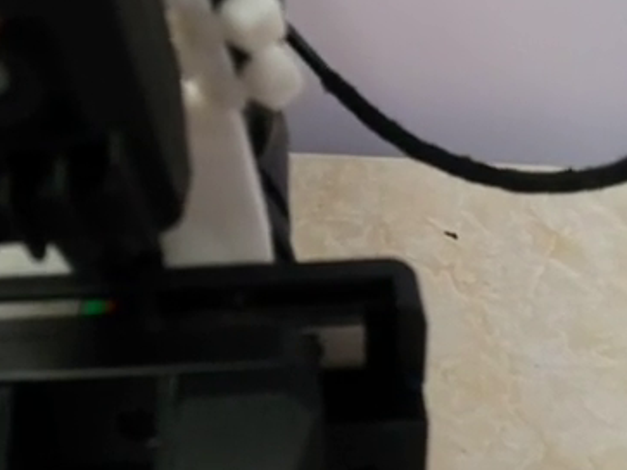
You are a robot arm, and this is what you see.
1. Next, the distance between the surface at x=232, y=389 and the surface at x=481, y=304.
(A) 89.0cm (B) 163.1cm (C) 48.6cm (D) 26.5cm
(C)
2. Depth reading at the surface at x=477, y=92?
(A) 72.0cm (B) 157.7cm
(A)
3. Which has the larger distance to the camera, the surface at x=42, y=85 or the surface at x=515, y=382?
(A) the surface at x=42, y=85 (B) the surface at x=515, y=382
(B)
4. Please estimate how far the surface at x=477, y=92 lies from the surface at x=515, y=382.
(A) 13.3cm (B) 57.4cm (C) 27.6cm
(C)
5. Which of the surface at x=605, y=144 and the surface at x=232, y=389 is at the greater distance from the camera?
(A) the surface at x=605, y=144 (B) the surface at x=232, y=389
(A)
